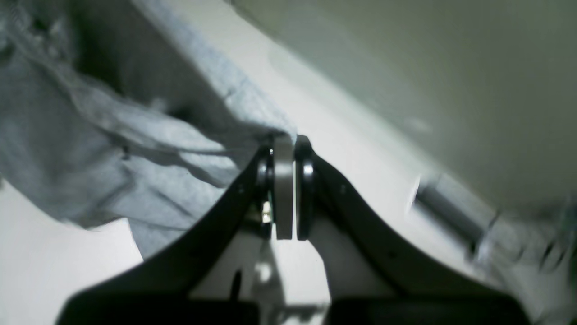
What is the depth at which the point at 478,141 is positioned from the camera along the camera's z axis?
468 mm

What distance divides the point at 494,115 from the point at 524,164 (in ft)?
0.47

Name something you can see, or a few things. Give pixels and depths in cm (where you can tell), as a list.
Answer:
- table (45,262): 28.8 cm
- t-shirt (90,158)

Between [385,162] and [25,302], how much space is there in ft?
1.85

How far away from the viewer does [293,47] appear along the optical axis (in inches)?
18.72

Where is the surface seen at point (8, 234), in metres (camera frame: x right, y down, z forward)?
(-0.329, 0.084, 0.283)

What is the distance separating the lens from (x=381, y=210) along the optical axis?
0.46 m

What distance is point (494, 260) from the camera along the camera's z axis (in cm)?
52.5

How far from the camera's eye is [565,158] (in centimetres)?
41.9

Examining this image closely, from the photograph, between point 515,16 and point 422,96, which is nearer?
point 515,16

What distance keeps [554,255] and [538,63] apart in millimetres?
550

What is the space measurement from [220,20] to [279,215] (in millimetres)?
469

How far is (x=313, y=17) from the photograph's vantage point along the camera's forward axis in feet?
1.36

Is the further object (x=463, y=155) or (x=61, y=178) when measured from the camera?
(x=463, y=155)

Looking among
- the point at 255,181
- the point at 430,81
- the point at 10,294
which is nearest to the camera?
the point at 255,181

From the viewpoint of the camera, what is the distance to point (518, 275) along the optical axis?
53.7 cm

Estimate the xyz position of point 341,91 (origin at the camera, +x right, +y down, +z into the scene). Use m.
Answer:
(0.107, -0.145, 0.501)

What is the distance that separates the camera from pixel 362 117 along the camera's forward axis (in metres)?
0.50
